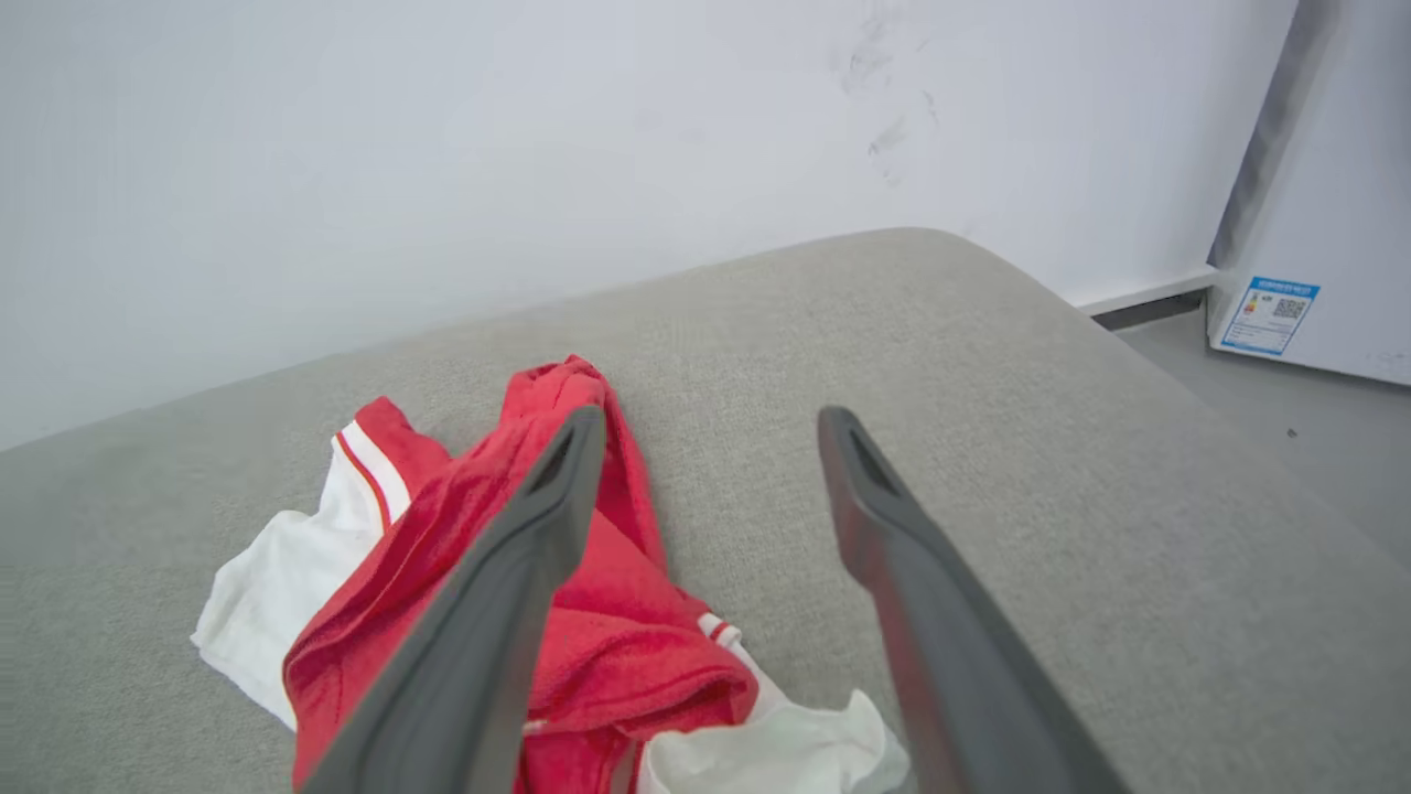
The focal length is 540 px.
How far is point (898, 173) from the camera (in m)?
0.634
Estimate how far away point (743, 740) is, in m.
0.146
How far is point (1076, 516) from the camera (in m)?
0.226
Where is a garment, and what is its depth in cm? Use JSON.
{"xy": [618, 651], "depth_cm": 15.5}
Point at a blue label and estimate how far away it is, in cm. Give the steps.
Pixel: (1268, 313)
Edges: (1248, 353), (1288, 280)
Span in pixels = √((1288 − 1248)² + (353 − 280)²) = 83 px
Real span ≈ 11.0 cm
Depth = focal length × real span / span in pixels = 540 × 11.0 / 83 = 71.6 cm
